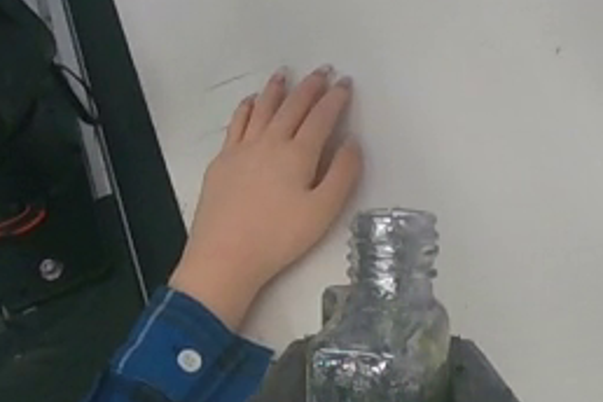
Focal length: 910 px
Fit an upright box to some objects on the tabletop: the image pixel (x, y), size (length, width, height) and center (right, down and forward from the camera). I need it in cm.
- mannequin hand: [272, 192]; [18.6, 8.4, 4.5]; [-1.0, -0.6, 55.3] cm

